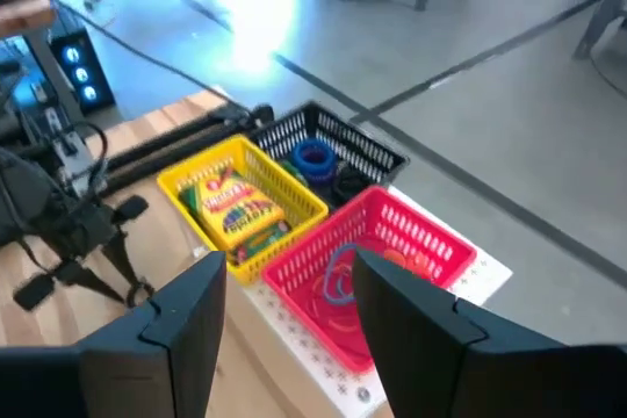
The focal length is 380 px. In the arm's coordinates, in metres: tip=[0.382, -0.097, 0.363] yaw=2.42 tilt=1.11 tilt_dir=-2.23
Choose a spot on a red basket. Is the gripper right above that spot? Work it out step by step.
Red basket: at (377, 224)
Going straight down, the gripper lands: below the picture
Gap right in the picture ≈ 0.082 m
Gap up in the picture ≈ 0.190 m
Picture right, in the arm's axes = (cos(yaw), sin(yaw)) = (cos(2.42), sin(2.42)) = (-0.751, 0.661)
Picture up, in the arm's axes = (-sin(yaw), cos(yaw)) = (-0.661, -0.751)
Move = gap right × picture right + gap up × picture up = 0.082 × (-0.751, 0.661) + 0.190 × (-0.661, -0.751) = (-0.187, -0.088) m
Target = tip + move = (0.382, -0.097) + (-0.187, -0.088) = (0.195, -0.185) m
Distance to move = √((-0.187)² + (-0.088)²) = 0.207 m
Lined up (within 0.02 m)? 0.207 ≥ 0.02, so no
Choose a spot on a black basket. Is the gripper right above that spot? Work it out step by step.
Black basket: at (308, 122)
Going straight down, the gripper lands: below the picture
Gap right in the picture ≈ 0.024 m
Gap up in the picture ≈ 0.350 m
Picture right, in the arm's axes = (cos(yaw), sin(yaw)) = (cos(2.42), sin(2.42)) = (-0.751, 0.661)
Picture up, in the arm's axes = (-sin(yaw), cos(yaw)) = (-0.661, -0.751)
Move = gap right × picture right + gap up × picture up = 0.024 × (-0.751, 0.661) + 0.350 × (-0.661, -0.751) = (-0.249, -0.247) m
Target = tip + move = (0.382, -0.097) + (-0.249, -0.247) = (0.133, -0.344) m
Distance to move = √((-0.249)² + (-0.247)²) = 0.351 m
Lined up (within 0.02 m)? 0.351 ≥ 0.02, so no
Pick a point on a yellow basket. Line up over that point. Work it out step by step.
Yellow basket: at (236, 152)
Going straight down, the gripper lands: below the picture
Gap right in the picture ≈ -0.064 m
Gap up in the picture ≈ 0.286 m
Picture right, in the arm's axes = (cos(yaw), sin(yaw)) = (cos(2.42), sin(2.42)) = (-0.751, 0.661)
Picture up, in the arm's axes = (-sin(yaw), cos(yaw)) = (-0.661, -0.751)
Move = gap right × picture right + gap up × picture up = -0.064 × (-0.751, 0.661) + 0.286 × (-0.661, -0.751) = (-0.141, -0.257) m
Target = tip + move = (0.382, -0.097) + (-0.141, -0.257) = (0.241, -0.354) m
Distance to move = √((-0.141)² + (-0.257)²) = 0.293 m
Already lined up (within 0.02 m)? 0.293 ≥ 0.02, so no
